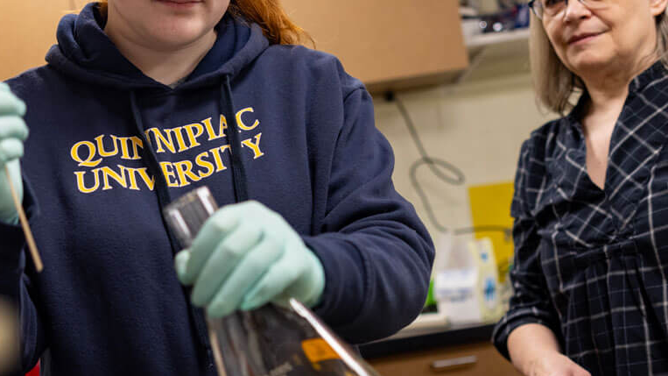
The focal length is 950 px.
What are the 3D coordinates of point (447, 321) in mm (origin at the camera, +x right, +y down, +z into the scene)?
(299, 358, 2633)

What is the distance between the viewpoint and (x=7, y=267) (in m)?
0.84

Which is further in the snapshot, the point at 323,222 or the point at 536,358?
the point at 536,358

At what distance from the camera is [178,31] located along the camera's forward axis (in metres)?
1.01

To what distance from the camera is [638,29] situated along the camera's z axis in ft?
5.41

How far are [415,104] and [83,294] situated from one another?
2.36 m

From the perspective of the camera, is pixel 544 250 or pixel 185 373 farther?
pixel 544 250

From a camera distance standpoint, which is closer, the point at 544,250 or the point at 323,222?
the point at 323,222

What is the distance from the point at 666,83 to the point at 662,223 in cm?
23

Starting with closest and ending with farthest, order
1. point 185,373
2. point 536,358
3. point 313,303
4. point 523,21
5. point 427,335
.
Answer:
point 313,303
point 185,373
point 536,358
point 427,335
point 523,21

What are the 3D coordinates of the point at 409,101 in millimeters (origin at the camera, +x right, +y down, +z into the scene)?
(245, -291, 3252)

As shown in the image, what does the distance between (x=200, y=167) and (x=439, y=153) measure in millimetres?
2283

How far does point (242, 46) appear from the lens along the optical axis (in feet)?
3.63

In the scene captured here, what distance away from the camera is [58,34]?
1106 millimetres

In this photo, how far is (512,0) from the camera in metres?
3.19

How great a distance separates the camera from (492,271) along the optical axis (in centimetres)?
282

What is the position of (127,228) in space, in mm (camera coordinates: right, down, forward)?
(-220, 43, 990)

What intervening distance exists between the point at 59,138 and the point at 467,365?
1729 millimetres

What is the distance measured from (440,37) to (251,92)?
190 centimetres

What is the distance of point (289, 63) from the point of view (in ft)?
3.61

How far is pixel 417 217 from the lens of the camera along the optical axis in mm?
972

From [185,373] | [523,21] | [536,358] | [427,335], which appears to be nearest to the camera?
[185,373]

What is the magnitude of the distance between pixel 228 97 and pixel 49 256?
268mm
